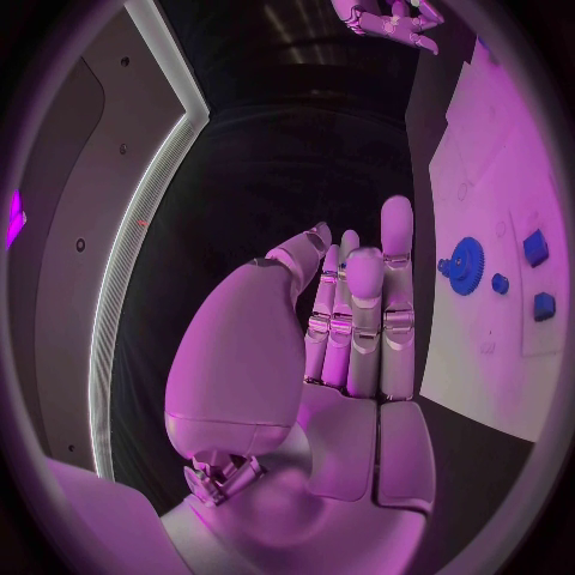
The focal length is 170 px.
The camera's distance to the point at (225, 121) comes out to 42.8 inches.
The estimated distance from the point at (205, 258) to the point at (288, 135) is 29.9 inches.
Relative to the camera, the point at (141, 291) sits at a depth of 32.5 inches.
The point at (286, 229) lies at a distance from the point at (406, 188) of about 23.8 inches.
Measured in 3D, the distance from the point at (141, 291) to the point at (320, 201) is 46.2 inches.
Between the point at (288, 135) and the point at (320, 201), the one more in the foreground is the point at (320, 201).
